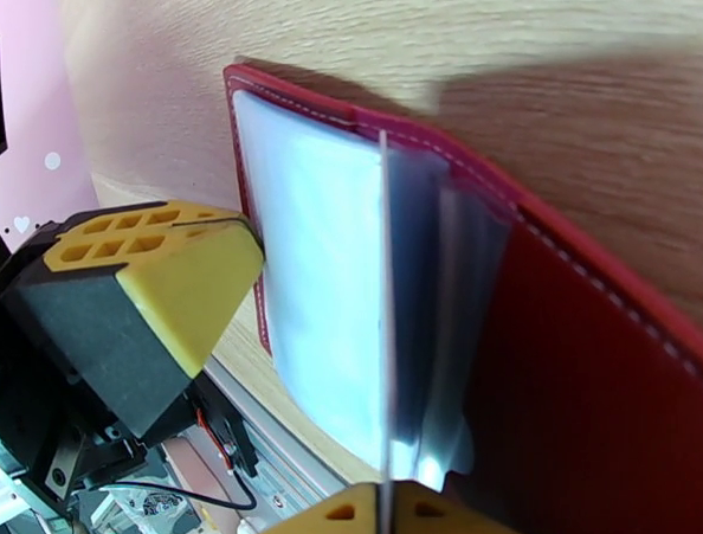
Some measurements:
Straight-line distance, the surface at (237, 76) to the surface at (638, 347): 4.6 inches.
The camera sees the surface at (282, 502) at a depth of 12.3 inches.
Between the surface at (436, 95) and the surface at (282, 502), the distance is 12.2 inches.
From the camera's viewpoint, the farther of the surface at (436, 95) and the surface at (144, 8) is the surface at (144, 8).
Of the surface at (638, 347) and the surface at (322, 283), the camera is closer to the surface at (638, 347).
The surface at (237, 76) lies at roughly 5.0 inches from the camera.
In camera coordinates, the surface at (115, 113) has a depth of 11.1 inches.
Measured point to point, the surface at (115, 113) and the surface at (144, 8) are 4.9 inches apart.
